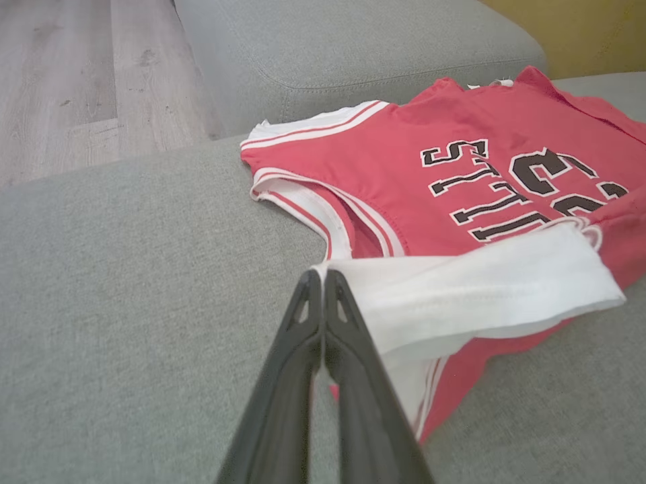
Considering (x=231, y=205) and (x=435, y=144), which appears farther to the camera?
(x=435, y=144)

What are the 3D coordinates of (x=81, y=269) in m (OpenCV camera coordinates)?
(-0.156, 0.018, 0.206)

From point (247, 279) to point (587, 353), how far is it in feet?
0.666

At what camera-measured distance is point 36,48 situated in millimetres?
1204

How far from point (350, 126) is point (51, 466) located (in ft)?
1.028

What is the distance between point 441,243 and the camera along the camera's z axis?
0.211 m

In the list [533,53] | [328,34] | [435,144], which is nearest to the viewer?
[435,144]

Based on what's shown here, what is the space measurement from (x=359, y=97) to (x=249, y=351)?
0.405m

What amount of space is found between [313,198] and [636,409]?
0.222 meters

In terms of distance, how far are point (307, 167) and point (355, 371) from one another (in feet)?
0.685

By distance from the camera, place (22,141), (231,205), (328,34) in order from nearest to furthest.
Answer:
(231,205) < (328,34) < (22,141)

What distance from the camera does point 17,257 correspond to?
21.5 centimetres

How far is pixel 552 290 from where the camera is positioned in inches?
4.74

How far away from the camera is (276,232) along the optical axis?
227 millimetres

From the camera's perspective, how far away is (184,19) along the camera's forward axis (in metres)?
0.975

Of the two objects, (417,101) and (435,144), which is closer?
(435,144)

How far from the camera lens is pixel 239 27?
55.1cm

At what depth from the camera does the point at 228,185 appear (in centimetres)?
26.2

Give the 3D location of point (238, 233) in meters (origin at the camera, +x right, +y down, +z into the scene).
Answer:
(-0.058, -0.006, 0.226)

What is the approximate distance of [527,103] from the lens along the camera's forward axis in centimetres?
36.3

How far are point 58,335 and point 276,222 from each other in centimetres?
14.5

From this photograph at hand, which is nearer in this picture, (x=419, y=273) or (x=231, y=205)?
(x=419, y=273)

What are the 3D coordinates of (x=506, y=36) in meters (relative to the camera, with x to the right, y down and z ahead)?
(0.319, -0.359, 0.572)
